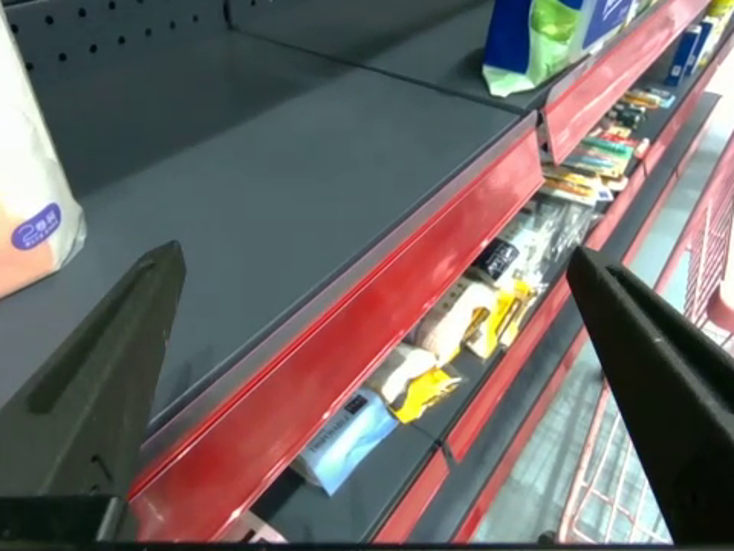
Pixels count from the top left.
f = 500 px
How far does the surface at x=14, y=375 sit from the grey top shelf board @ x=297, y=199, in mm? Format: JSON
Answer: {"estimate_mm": 147}
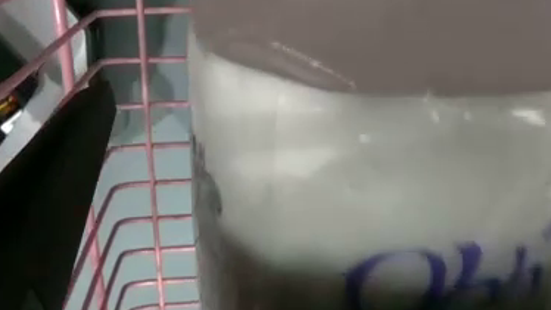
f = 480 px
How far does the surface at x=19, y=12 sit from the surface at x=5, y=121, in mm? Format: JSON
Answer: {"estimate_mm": 223}
